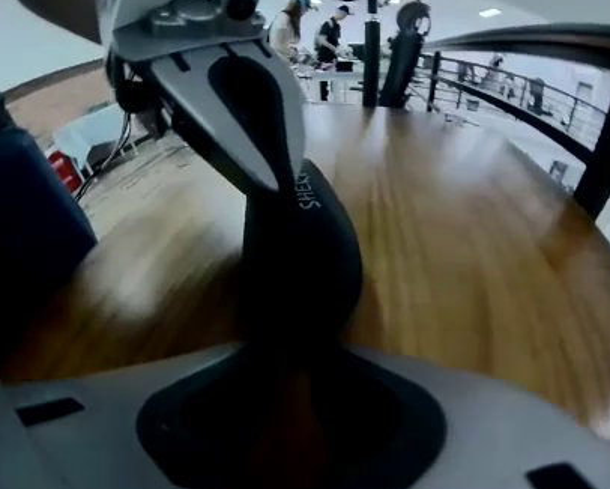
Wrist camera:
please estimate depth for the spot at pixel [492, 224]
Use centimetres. The depth is 20 centimetres.
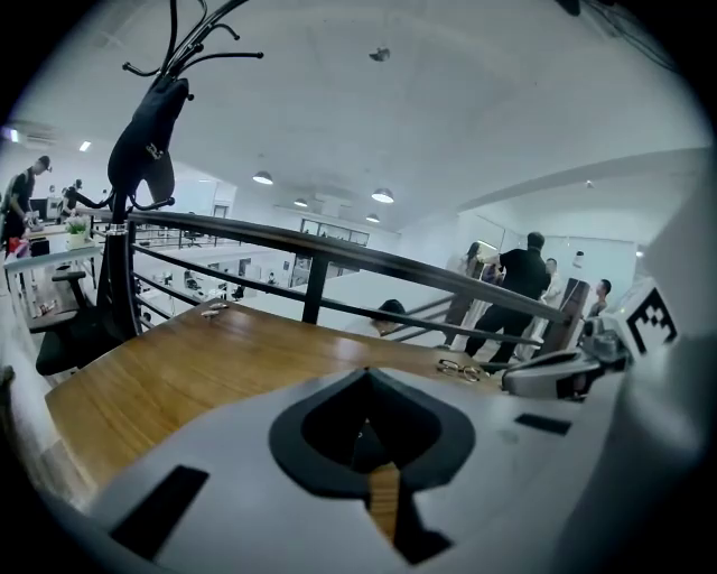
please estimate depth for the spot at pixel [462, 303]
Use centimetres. The depth is 212 centimetres.
